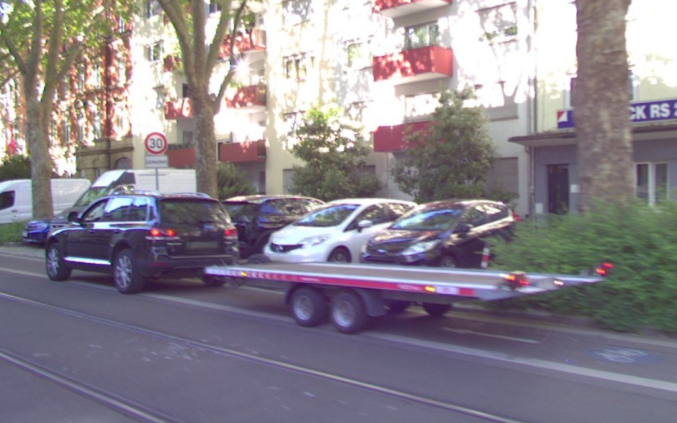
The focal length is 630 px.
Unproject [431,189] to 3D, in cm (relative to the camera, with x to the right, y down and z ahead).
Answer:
(331, -77, 2221)

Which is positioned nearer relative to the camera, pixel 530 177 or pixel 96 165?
pixel 530 177

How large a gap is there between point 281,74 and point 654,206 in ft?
82.6

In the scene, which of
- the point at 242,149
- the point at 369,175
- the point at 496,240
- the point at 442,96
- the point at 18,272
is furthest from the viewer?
the point at 242,149

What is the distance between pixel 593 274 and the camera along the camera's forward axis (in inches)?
316

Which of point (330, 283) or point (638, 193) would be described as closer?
point (330, 283)

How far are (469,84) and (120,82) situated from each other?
2841 cm

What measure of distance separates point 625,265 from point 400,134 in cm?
1761

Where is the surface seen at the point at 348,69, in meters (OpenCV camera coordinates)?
(0.49, -6.44, 29.36)

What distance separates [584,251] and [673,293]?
1.17 metres

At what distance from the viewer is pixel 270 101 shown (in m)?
32.4

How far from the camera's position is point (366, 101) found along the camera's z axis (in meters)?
27.8

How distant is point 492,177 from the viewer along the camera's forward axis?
23378 mm

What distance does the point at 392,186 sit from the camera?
26863mm

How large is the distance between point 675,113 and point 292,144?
1859 centimetres

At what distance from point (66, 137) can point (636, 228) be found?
158 feet

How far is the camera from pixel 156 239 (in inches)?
414

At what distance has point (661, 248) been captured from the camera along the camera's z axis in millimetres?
7655

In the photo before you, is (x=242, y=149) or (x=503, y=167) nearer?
(x=503, y=167)

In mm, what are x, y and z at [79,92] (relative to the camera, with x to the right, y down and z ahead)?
(-18832, -8500, 47493)

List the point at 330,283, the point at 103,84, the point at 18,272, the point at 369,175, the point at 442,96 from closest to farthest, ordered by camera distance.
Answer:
the point at 330,283
the point at 18,272
the point at 442,96
the point at 369,175
the point at 103,84

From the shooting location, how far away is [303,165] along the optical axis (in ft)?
101

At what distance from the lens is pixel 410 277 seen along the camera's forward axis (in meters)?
8.23
